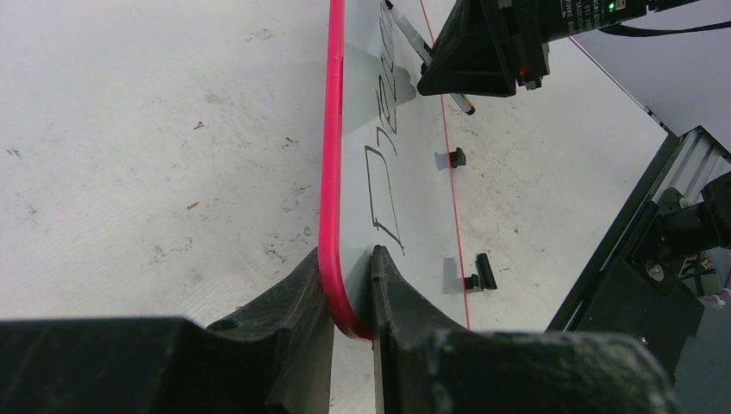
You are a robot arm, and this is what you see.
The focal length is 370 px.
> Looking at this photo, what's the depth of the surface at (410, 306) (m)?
0.085 metres
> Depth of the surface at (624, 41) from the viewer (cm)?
70.1 centimetres
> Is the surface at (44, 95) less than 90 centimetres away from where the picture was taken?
Yes
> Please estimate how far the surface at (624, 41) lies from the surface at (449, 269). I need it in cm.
64.4 centimetres
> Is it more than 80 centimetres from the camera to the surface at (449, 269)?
No
